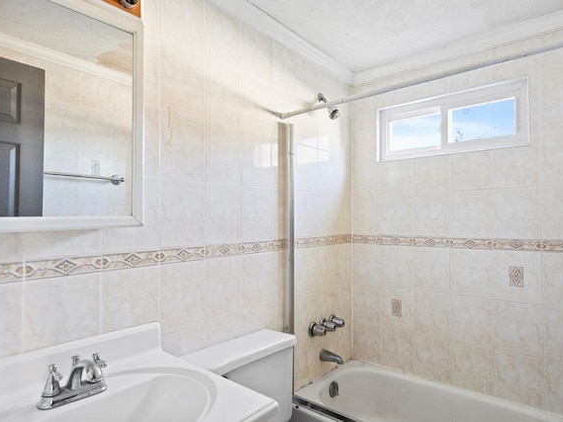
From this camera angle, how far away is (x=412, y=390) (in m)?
2.15

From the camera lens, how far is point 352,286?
2.51 m

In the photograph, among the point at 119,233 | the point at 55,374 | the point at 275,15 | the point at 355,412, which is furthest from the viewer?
the point at 355,412

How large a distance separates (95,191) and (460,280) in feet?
6.41

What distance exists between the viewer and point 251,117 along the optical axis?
1756mm

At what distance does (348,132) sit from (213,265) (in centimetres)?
147

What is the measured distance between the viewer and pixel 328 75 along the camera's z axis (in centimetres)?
233

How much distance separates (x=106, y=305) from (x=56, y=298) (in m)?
0.16

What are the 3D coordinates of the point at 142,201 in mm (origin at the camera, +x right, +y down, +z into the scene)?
(-467, -33, 1193)

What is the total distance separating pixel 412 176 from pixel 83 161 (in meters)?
1.87

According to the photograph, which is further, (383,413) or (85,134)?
(383,413)

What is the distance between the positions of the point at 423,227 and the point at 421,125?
2.24 feet

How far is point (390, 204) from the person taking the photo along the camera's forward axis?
2.37 m

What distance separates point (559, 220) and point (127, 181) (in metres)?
2.01

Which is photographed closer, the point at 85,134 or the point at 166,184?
the point at 85,134

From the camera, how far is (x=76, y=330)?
1.11 m

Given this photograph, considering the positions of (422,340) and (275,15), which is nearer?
(275,15)

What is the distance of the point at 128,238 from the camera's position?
1.25 meters

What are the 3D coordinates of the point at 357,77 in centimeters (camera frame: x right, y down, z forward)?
(54, -94, 253)

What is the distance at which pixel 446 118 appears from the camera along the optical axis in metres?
2.24

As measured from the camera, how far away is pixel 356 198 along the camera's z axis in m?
2.52

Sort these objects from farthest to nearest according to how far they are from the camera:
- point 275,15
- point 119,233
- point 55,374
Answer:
1. point 275,15
2. point 119,233
3. point 55,374

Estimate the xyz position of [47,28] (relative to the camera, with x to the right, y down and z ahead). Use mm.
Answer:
(-674, -528, 1017)
